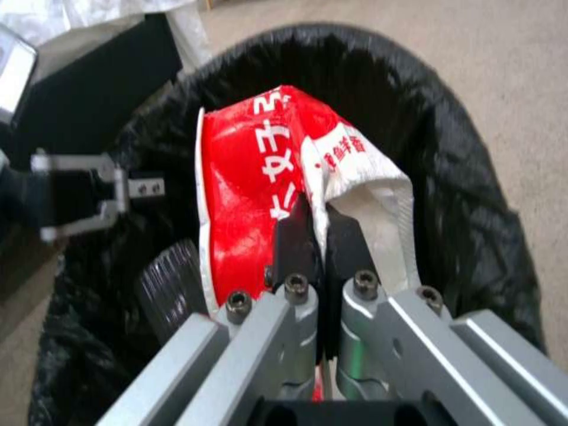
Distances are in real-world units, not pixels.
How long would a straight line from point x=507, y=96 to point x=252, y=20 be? 58.4 in.
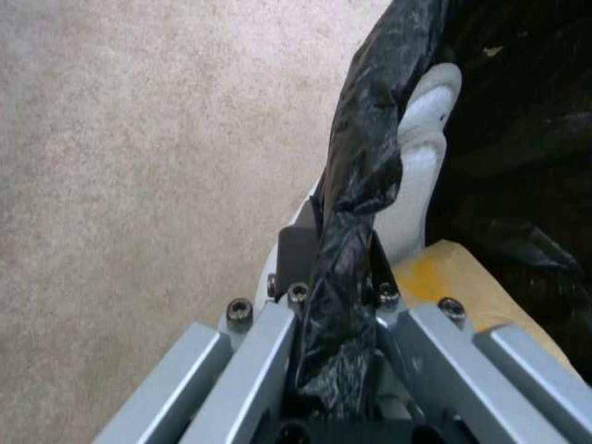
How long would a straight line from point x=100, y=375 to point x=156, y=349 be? 2.3 in.
